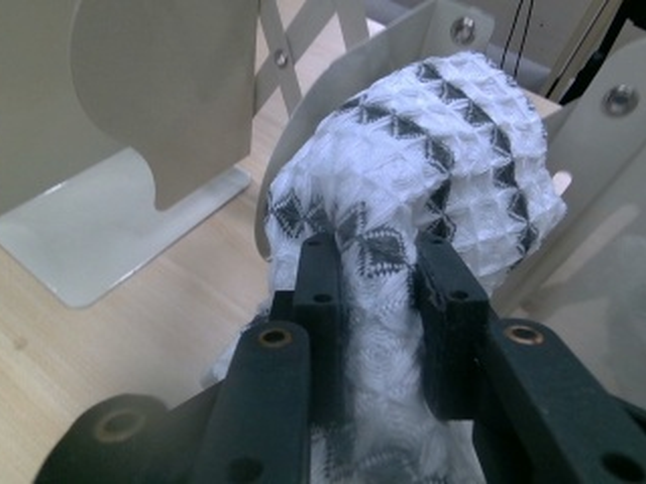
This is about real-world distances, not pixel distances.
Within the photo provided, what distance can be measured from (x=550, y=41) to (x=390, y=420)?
160.6 centimetres

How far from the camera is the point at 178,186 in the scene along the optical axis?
0.794ft

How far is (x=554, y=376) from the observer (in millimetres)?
60

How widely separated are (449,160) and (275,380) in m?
0.063

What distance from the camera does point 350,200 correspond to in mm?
96

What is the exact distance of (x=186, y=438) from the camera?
2.36 inches

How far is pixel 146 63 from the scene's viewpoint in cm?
17.4

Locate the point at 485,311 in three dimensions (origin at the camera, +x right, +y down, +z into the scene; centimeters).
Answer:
(2.8, 1.2, 7.4)

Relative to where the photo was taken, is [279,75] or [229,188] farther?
[229,188]

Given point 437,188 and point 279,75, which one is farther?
point 279,75

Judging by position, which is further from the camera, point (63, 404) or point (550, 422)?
point (63, 404)

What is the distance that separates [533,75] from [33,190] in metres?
1.570

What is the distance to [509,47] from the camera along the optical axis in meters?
1.372

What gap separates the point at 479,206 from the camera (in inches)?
4.22

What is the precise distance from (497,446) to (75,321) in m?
0.216

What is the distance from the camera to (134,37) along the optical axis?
0.162 meters

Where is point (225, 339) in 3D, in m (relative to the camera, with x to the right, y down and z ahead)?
(-0.050, 0.050, 0.227)

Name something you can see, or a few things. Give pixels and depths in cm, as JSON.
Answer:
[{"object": "cloth", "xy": [431, 152], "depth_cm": 9.7}]
